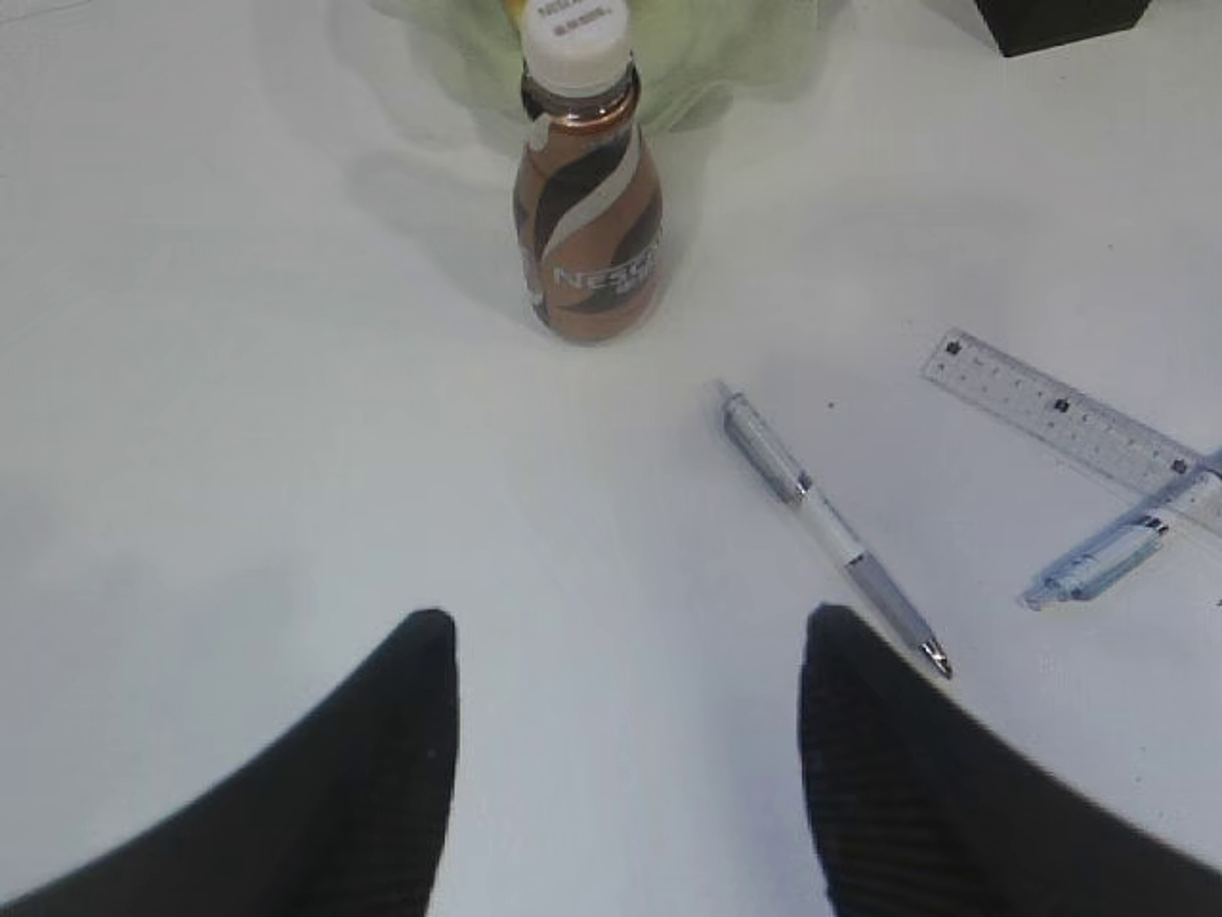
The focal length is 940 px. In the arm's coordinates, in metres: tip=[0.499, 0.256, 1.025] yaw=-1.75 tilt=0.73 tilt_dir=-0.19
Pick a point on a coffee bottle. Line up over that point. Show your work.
Coffee bottle: pixel (585, 182)
Where the gripper would land: (614, 749)
Offset right in the image ≈ -0.012 m
Offset up in the image ≈ 0.176 m
Image right, in the arm's axes = (cos(yaw), sin(yaw)) = (cos(-1.75), sin(-1.75)) = (-0.178, -0.984)
Image up, in the arm's axes = (-sin(yaw), cos(yaw)) = (0.984, -0.178)
Move = offset right · image right + offset up · image up = -0.012 · (-0.178, -0.984) + 0.176 · (0.984, -0.178) = (0.175, -0.020) m
Target = tip + move = (0.499, 0.256) + (0.175, -0.020) = (0.674, 0.236) m
Length of the move = √(0.175² + (-0.020)²) = 0.176 m
Lined up to begin with (within 0.02 m)? 0.176 ≥ 0.02, so no
